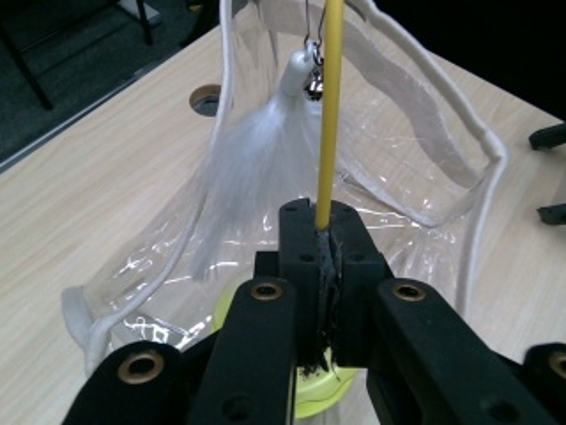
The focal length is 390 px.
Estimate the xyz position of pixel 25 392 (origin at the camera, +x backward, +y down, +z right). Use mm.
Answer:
(-282, 134, -191)

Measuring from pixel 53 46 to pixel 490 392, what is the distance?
1657 millimetres

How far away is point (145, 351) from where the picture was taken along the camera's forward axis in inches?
2.43

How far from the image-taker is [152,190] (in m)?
0.372

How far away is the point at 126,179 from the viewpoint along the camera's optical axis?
0.376 meters

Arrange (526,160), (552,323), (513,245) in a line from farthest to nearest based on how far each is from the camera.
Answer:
(526,160) → (513,245) → (552,323)

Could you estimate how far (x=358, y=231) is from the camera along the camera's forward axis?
0.321ft

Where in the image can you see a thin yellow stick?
(331,107)

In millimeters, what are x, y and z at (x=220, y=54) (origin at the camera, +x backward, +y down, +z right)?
(-473, -195, -78)

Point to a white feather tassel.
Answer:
[250,169]

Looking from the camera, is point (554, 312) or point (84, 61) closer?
point (554, 312)

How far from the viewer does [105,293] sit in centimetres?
31.9

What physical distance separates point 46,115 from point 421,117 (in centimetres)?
129.8

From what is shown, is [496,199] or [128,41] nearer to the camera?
[496,199]

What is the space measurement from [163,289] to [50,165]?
18.1 centimetres

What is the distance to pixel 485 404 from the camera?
48 mm

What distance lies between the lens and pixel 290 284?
0.085 meters

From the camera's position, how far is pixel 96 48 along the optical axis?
1.353m

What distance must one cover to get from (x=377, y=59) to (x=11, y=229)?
0.340 metres
